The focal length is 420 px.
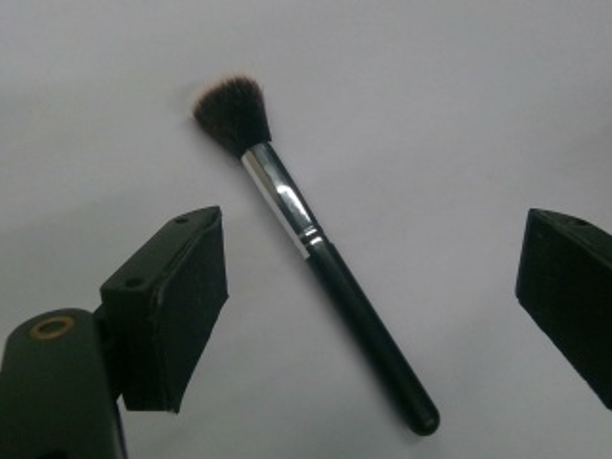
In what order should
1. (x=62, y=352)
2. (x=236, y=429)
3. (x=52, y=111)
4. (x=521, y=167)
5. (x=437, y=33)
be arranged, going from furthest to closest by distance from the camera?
(x=437, y=33) > (x=521, y=167) > (x=52, y=111) > (x=236, y=429) > (x=62, y=352)

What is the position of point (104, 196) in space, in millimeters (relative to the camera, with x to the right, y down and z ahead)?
(-74, -12, 158)

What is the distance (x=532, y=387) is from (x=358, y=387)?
0.07 m

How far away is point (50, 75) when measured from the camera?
17.1 centimetres

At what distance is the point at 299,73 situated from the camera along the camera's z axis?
193mm

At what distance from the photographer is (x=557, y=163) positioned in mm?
202

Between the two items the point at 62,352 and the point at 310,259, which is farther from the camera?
the point at 310,259

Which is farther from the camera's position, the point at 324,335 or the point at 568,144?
the point at 568,144

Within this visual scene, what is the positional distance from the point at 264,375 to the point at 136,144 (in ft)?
0.33

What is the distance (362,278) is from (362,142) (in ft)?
0.21

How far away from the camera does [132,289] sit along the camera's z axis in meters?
0.07

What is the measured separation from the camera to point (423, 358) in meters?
0.16

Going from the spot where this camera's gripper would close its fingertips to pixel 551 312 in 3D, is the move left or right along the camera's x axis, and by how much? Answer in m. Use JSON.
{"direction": "right", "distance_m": 0.036}

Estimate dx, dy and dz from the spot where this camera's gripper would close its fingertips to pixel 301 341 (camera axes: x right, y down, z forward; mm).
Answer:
(-18, 39, 41)

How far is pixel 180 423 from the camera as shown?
0.446ft

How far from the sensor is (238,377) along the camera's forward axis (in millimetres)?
144

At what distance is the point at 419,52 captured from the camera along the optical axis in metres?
0.21

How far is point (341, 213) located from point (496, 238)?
0.07 m

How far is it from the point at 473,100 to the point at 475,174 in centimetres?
4.4

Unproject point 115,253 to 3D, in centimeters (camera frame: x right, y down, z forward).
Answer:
(-6.7, 0.9, 15.1)

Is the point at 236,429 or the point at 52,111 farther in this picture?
the point at 52,111

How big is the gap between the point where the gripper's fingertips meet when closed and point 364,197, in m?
0.07

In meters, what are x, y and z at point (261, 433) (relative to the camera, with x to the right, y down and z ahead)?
(-0.015, 0.068, 0.139)

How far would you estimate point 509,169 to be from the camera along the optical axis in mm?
196

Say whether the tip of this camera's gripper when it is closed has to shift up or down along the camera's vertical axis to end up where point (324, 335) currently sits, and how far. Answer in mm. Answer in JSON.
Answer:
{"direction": "down", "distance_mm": 37}

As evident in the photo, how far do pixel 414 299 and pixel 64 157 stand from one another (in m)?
0.14

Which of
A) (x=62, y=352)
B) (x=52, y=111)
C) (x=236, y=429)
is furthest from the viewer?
(x=52, y=111)
